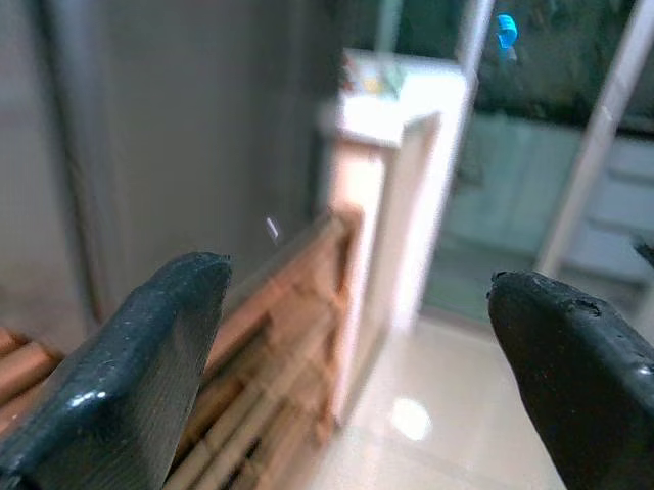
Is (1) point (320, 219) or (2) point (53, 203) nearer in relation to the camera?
(2) point (53, 203)

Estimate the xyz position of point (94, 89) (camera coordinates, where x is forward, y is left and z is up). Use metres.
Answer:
(0.233, 0.131, 0.085)

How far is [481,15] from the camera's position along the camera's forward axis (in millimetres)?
1056

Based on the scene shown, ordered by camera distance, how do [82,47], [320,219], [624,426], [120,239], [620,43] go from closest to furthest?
[624,426] → [82,47] → [120,239] → [320,219] → [620,43]

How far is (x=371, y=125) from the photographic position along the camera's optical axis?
2.209 ft

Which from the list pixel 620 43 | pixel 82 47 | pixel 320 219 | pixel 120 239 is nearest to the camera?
pixel 82 47

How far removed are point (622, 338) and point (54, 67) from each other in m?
0.266

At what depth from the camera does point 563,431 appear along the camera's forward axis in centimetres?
7.4

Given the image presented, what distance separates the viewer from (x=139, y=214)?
282 mm

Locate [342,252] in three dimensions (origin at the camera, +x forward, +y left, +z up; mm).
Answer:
(771, -32, -24)

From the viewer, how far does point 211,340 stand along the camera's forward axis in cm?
9.5

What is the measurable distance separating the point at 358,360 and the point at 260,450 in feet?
1.155

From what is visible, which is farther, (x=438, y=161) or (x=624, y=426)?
(x=438, y=161)

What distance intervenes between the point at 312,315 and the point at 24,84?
1.988 ft

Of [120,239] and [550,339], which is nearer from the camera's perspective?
[550,339]

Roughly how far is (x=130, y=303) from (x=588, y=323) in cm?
7.7

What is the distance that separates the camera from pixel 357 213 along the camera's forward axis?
71.6 centimetres

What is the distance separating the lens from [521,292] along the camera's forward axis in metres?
0.086

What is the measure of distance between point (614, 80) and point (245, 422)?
120.1 cm

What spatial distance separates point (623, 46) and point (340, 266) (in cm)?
94.0

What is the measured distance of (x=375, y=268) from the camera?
0.888m

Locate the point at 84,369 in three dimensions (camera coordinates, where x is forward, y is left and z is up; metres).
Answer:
(0.057, 0.034, -0.018)

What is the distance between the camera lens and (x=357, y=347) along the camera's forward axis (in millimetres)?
933
